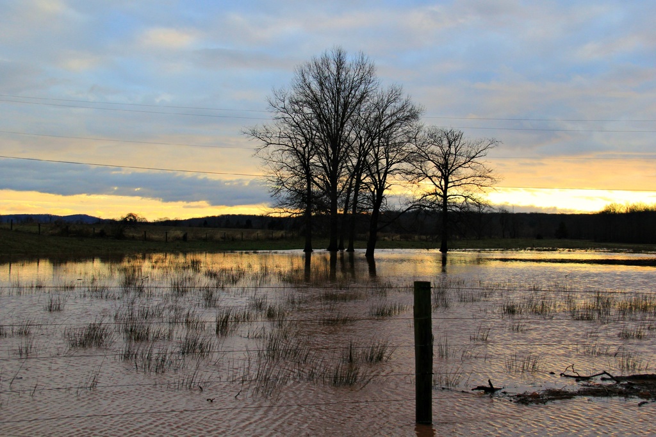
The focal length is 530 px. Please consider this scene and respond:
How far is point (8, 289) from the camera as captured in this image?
16391 millimetres

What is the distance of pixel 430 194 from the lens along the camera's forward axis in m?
49.3

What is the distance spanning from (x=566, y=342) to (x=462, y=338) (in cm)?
198

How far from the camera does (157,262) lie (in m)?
30.4

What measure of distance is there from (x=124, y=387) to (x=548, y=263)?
109 feet

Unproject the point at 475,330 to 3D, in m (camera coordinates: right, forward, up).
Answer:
(3.13, 11.13, -2.38)

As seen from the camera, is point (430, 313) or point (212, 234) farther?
point (212, 234)

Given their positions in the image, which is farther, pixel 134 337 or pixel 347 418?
pixel 134 337

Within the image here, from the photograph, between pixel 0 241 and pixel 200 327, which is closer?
pixel 200 327

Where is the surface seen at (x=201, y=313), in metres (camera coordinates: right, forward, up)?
(-3.10, 12.88, -2.33)

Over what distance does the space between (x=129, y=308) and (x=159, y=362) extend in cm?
555

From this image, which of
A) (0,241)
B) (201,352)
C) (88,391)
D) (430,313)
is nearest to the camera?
(430,313)

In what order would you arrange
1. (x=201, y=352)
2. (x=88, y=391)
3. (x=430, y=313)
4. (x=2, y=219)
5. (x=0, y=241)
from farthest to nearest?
(x=2, y=219) > (x=0, y=241) > (x=201, y=352) > (x=88, y=391) > (x=430, y=313)

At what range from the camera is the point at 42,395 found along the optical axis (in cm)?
683

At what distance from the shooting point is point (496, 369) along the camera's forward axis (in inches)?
327

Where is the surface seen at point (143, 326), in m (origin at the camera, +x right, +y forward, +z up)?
(-3.77, 10.77, -2.21)

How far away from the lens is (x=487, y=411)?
6438mm

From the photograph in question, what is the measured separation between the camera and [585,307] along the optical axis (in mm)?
14195

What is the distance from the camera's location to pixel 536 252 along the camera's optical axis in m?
53.3

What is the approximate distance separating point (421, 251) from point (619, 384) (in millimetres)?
49192

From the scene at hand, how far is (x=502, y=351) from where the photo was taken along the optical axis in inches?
372

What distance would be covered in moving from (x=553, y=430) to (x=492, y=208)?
144 ft

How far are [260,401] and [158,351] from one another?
303 cm
